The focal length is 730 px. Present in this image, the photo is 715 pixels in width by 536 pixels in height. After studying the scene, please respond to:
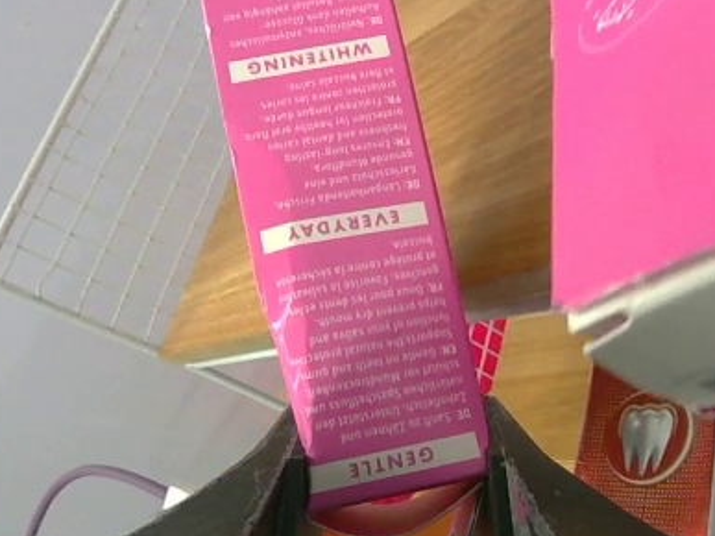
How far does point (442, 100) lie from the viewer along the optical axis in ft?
0.630

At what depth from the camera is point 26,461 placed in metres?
0.686

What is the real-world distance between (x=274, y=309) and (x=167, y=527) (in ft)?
0.154

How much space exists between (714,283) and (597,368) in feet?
0.697

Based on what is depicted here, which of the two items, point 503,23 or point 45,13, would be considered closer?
point 503,23

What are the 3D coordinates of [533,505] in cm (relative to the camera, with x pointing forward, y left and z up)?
(8.5, -2.1, -2.9)

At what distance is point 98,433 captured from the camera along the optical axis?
69.9 cm

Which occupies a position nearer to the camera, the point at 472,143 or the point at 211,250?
the point at 472,143

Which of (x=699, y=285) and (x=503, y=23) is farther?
(x=503, y=23)

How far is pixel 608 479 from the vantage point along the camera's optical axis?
0.791ft

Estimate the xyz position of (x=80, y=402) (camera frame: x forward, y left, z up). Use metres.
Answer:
(0.681, 0.255, -0.125)

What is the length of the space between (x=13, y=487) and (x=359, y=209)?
686 mm

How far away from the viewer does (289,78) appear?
13.0 centimetres

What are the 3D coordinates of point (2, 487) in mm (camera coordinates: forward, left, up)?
(687, 331, -205)

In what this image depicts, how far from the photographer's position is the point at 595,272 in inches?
3.03

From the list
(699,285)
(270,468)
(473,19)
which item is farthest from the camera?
(473,19)

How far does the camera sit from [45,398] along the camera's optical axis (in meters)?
0.669

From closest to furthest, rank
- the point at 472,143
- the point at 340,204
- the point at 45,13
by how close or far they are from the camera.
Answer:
the point at 340,204
the point at 472,143
the point at 45,13

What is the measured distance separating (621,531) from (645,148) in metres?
0.042

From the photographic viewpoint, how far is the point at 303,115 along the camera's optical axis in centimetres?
12.9

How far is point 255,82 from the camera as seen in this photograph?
0.131 metres

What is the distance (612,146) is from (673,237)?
0.059ft

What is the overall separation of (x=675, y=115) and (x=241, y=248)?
195mm
